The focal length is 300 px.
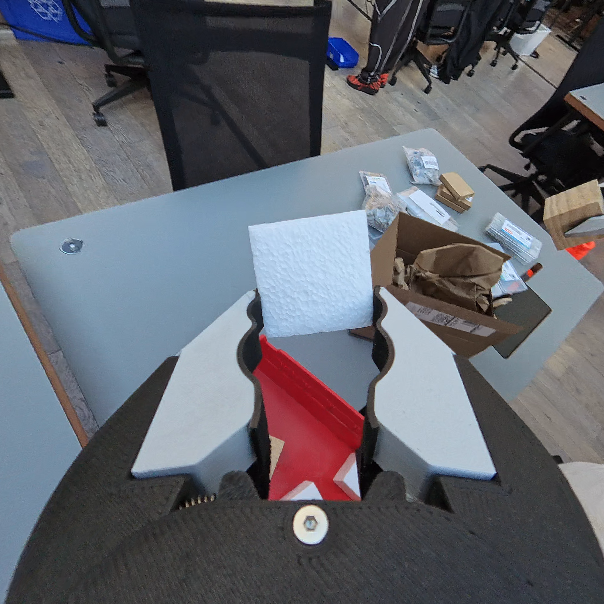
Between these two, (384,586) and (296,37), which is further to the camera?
(296,37)

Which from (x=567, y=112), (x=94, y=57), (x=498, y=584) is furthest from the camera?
(x=94, y=57)

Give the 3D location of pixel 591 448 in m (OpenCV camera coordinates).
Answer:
(1.492, 0.756, 1.395)

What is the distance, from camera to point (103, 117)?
5.770ft

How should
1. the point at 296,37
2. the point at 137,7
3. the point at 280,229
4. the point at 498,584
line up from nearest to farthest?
1. the point at 498,584
2. the point at 280,229
3. the point at 137,7
4. the point at 296,37

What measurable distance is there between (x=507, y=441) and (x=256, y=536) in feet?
0.185

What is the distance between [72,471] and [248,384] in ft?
0.132

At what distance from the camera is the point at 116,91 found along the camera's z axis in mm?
1770

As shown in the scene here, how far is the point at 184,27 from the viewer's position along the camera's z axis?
1.994 feet

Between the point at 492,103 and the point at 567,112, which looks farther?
the point at 492,103

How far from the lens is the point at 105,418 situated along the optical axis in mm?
429

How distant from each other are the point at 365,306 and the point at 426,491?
7.8 centimetres

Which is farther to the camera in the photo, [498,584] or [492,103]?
[492,103]

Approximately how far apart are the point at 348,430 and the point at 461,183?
0.772 m

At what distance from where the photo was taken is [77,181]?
1.570 meters

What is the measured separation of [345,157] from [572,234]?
644 mm

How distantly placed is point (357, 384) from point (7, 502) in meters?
0.451

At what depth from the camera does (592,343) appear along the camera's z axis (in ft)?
5.803

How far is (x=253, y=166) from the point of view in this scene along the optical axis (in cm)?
86.1

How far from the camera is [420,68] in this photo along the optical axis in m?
2.902

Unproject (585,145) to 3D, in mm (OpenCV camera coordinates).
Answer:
(1798, -980, 1819)

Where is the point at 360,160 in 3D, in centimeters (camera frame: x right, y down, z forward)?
(17.3, -40.3, 86.6)

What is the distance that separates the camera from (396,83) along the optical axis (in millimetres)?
2910
